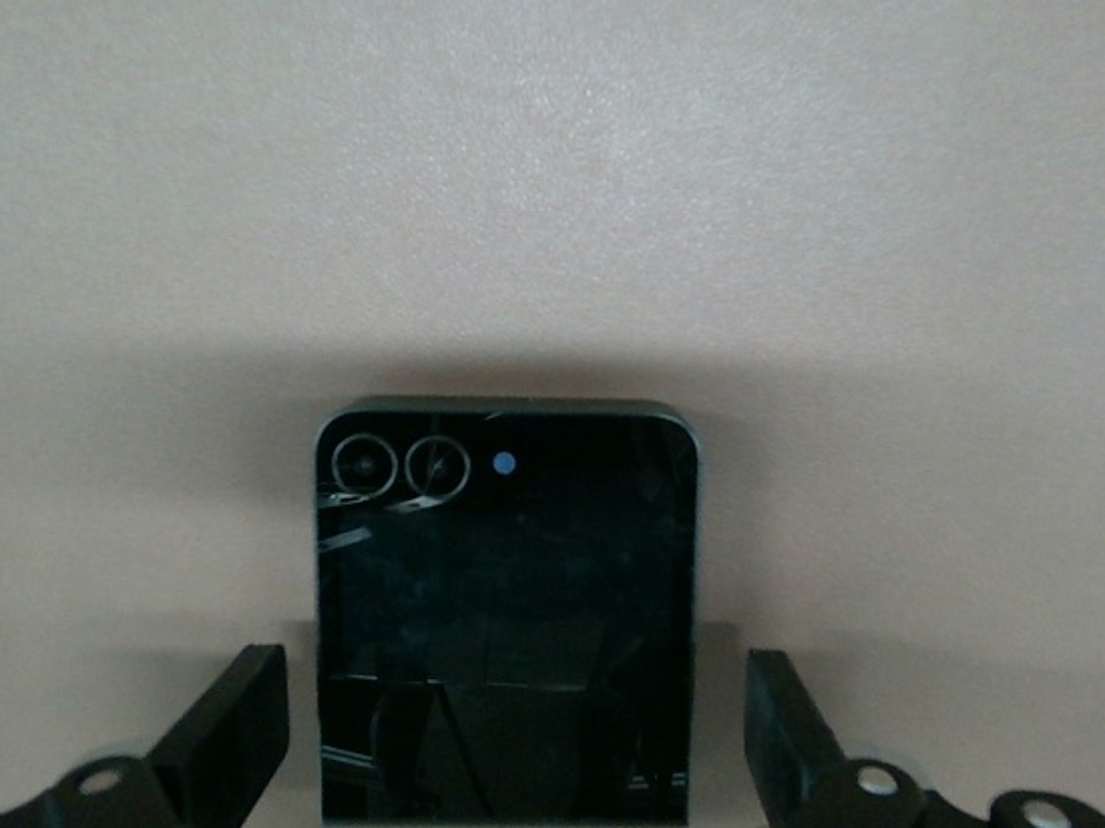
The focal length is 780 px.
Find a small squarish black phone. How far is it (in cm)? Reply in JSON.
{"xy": [505, 543], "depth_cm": 13.7}
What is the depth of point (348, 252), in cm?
14.9
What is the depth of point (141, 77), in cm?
14.4
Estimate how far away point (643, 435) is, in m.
0.14
